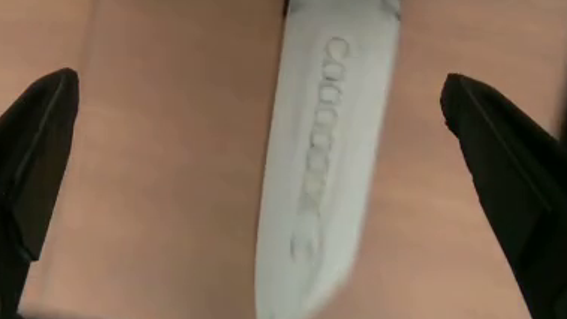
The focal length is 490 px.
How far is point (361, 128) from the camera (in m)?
0.192
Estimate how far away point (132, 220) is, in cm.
20.4
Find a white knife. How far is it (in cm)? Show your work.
Pixel: (328, 159)
Opposite edges: (278, 70), (388, 94)
Apparent size = sqrt((388 - 278)^2 + (94 - 70)^2) = 113 px
Real size: about 4.5 cm
Distance from the camera = focal length * real size / apparent size = 490 * 4.5 / 113 = 19.5 cm
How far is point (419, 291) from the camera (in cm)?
20.6
